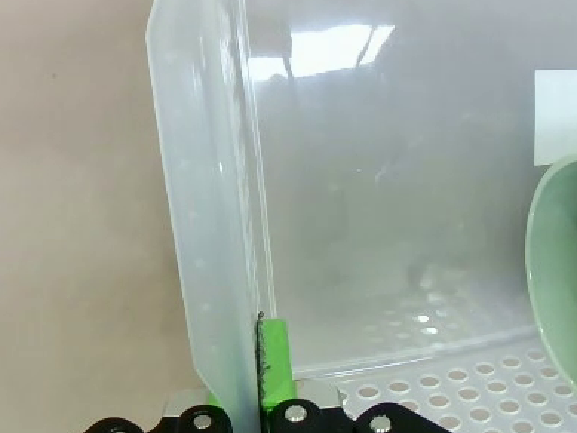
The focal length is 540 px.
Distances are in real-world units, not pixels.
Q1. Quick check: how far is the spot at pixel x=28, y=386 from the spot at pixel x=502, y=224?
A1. 0.217m.

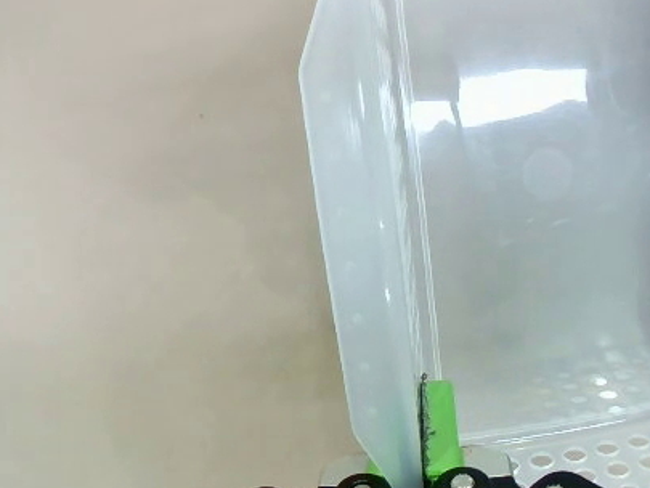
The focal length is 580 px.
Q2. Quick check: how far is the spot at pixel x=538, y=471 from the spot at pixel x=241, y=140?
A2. 0.157m.

